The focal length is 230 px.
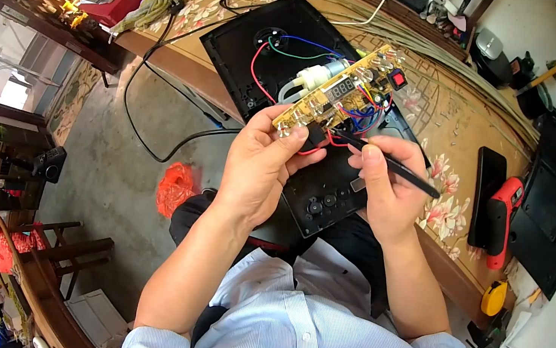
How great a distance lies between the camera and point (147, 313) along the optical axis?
220 millimetres

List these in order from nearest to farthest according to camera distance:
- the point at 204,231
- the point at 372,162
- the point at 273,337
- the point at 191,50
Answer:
the point at 372,162
the point at 204,231
the point at 273,337
the point at 191,50

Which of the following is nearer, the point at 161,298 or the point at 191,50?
the point at 161,298

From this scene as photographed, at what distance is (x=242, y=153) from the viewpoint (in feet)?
0.73

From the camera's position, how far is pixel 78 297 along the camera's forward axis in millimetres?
923

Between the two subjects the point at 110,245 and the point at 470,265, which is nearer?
the point at 470,265

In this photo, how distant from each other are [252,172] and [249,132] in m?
0.05

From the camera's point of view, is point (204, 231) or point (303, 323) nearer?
point (204, 231)

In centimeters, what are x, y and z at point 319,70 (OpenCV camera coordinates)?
(5.4, -13.2, 27.4)

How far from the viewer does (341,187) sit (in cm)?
28.4

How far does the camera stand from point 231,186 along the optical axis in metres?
0.22

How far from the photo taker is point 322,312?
0.26 m

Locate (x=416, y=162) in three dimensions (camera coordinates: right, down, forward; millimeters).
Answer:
(126, -13, 185)

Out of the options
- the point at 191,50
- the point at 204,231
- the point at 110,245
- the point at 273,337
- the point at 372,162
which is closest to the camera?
the point at 372,162

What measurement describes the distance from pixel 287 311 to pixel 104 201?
1454 millimetres

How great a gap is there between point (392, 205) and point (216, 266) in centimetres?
19.7

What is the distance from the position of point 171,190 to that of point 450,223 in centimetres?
110.7

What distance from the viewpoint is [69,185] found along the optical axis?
4.005ft

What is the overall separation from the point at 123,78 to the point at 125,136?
0.47 metres

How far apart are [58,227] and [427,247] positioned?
5.988 ft

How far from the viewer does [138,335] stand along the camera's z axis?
199 millimetres

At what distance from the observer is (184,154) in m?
1.10

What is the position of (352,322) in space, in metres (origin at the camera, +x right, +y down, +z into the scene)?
(0.102, 0.193, 0.249)
